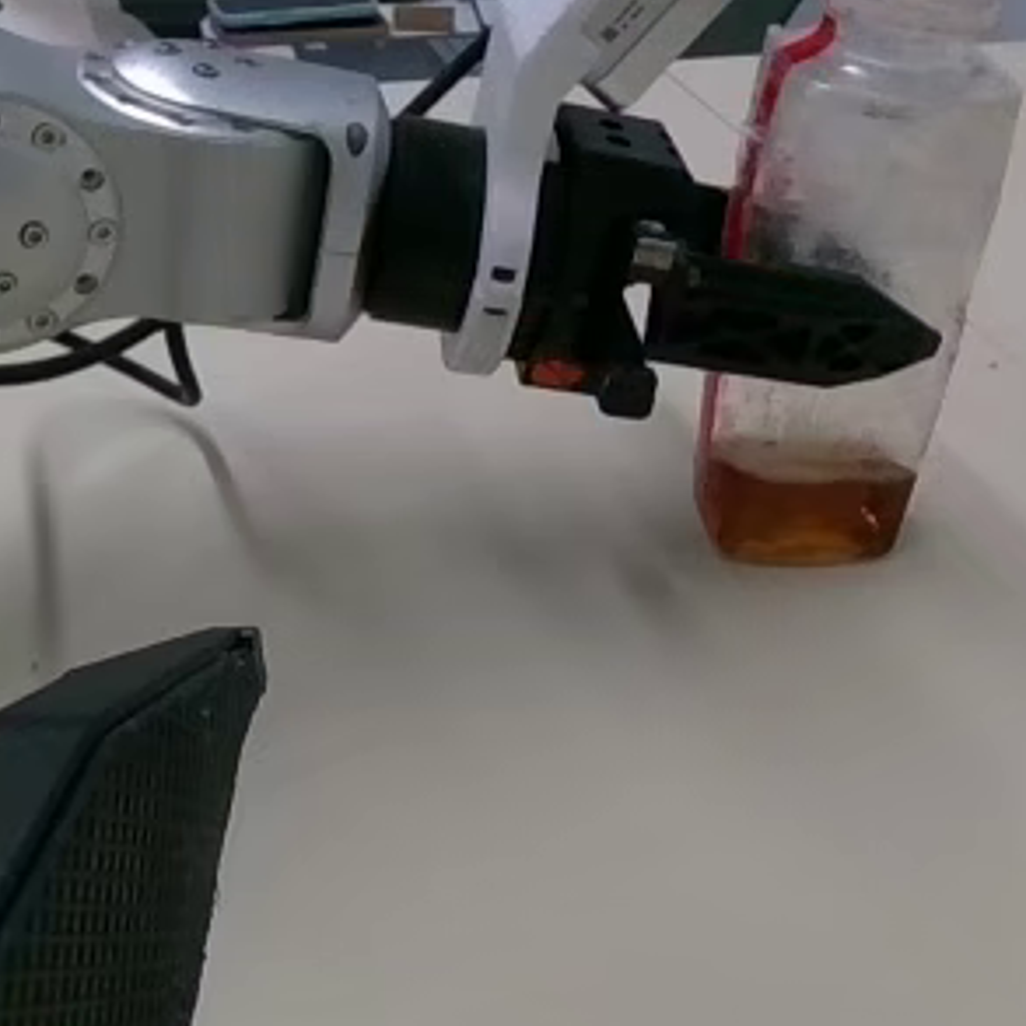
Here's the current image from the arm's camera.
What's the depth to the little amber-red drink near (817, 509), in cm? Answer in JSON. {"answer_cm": 37.2}
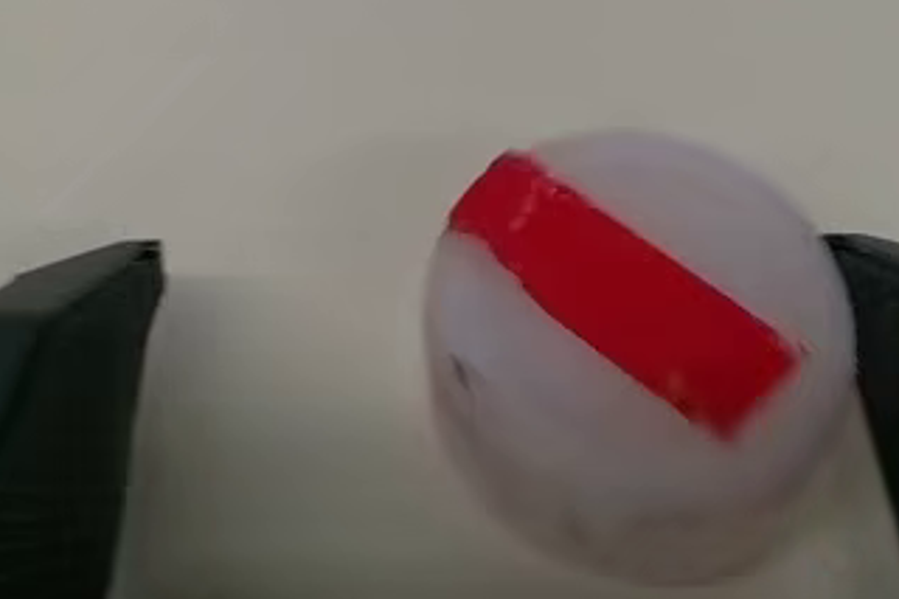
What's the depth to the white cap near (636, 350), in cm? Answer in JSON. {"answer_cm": 8.4}
